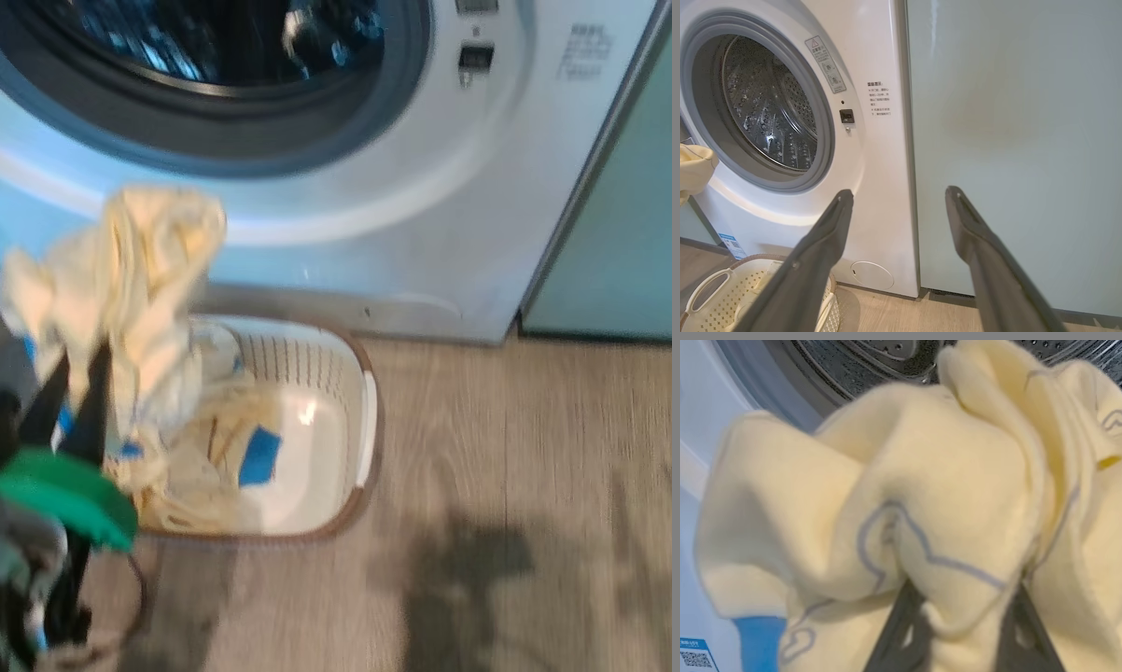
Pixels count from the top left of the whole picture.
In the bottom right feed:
Tell me the distance from the camera to pixel column 1044, row 437. Round it. Reply in plain English.
Answer:
Roughly 10 cm from the viewpoint.
Estimate depth: pixel column 786, row 518. Round it. Reply in plain English.
Answer:
Estimated at 9 cm.
Between pixel column 871, row 417 and pixel column 1058, row 499, how far is it? Round it. Reply in plain English.
Answer:
Roughly 4 cm.
Find the depth of pixel column 970, row 421. Round it. Reply in plain English.
Answer:
The camera is 9 cm from pixel column 970, row 421.
Let me know the depth of pixel column 843, row 536. Round it. Reply in plain English.
Answer:
Around 9 cm.
i need the depth for pixel column 1058, row 499
Round it. Reply in plain English.
Answer:
Around 9 cm.
How far back from the lens is pixel column 871, row 417? Round it. Reply in plain English.
Answer:
Roughly 10 cm.
